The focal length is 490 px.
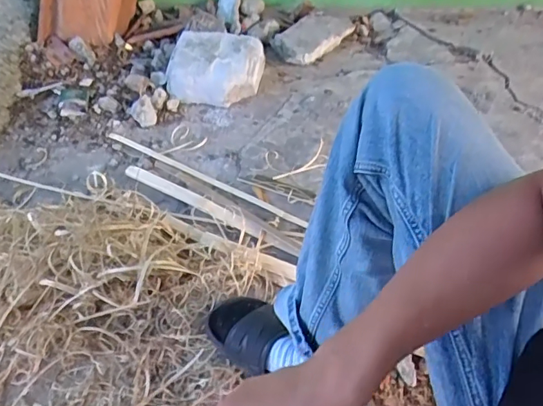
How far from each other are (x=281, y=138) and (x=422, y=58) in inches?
19.26

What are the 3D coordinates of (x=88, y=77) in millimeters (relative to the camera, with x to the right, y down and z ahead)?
(-514, -353, 1360)

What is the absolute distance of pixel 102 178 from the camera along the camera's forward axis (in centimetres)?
106.9

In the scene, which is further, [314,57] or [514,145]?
[314,57]

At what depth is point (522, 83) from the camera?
48.71 inches

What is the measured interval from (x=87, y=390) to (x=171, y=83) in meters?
0.776

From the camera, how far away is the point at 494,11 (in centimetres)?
143.4

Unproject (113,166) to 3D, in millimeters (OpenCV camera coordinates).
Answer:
(-374, -86, 1153)

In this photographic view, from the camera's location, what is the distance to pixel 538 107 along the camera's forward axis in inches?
46.57

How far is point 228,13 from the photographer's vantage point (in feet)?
4.956

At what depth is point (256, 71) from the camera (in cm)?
129.0

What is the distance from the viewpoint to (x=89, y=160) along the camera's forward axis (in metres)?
1.166

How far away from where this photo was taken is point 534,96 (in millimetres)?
1209

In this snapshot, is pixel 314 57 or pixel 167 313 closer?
pixel 167 313

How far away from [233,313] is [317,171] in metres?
0.400

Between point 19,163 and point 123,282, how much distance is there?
0.506m

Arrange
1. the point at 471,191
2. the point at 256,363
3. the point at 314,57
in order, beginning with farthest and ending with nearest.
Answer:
the point at 314,57, the point at 256,363, the point at 471,191

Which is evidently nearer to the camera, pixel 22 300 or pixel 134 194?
pixel 22 300

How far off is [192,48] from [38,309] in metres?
0.784

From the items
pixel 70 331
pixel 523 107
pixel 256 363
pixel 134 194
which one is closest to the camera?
pixel 256 363

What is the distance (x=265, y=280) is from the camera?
0.895m

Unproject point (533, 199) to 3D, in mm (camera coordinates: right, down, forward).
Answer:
(206, -3, 383)

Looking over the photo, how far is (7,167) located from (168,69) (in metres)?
0.466
